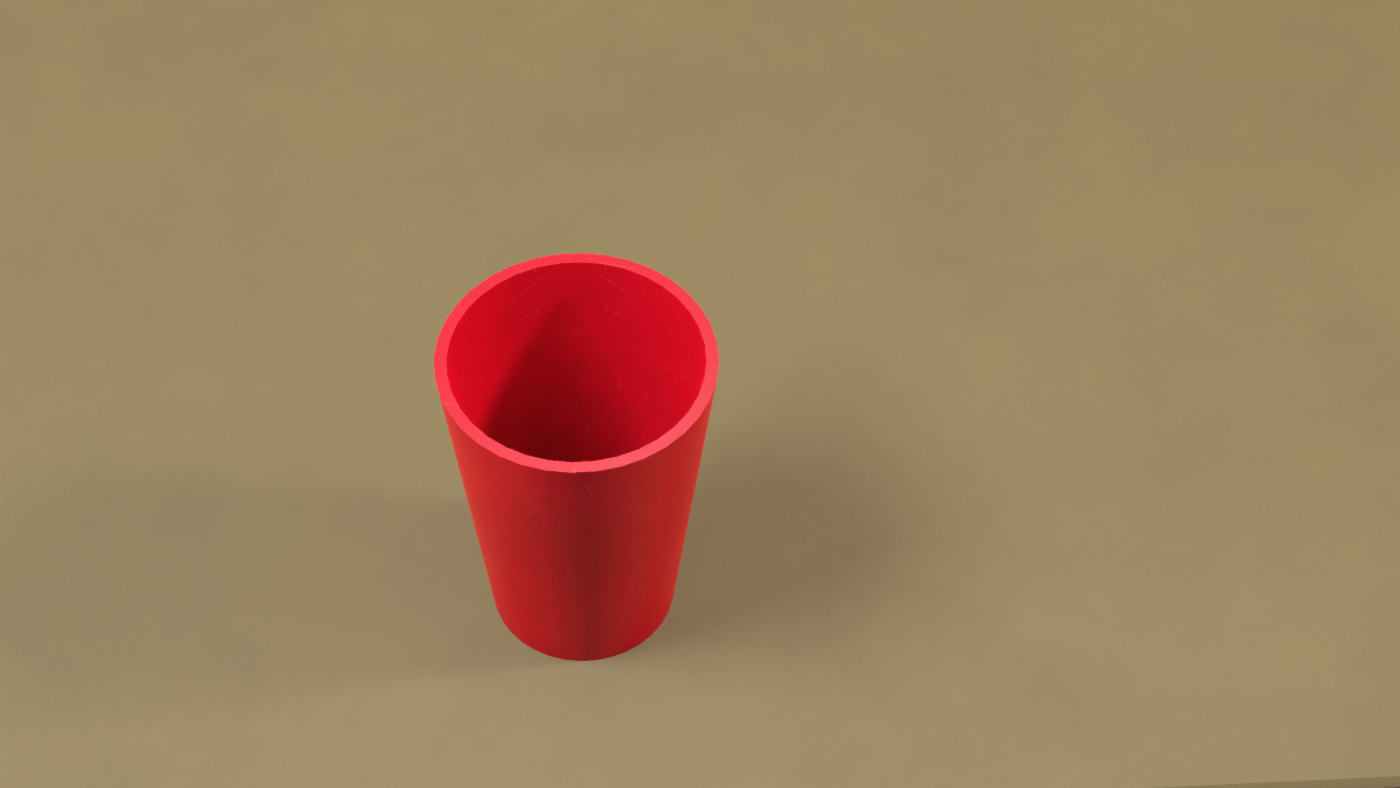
how far away is the cup at 579,398 from the camera in this shot
1: 348 mm
2: 3476 mm
3: 1614 mm
4: 749 mm
4
Can you tell how far the spot at 525,582 is from the camera?
1: 727 mm
2: 1508 mm
1
In this picture, how far from the camera is the spot at 360,138?
1: 470 mm
2: 872 mm
2
From the camera, how far is the spot at 450,465?
1: 1608 mm
2: 794 mm
3: 6583 mm
4: 3253 mm
2
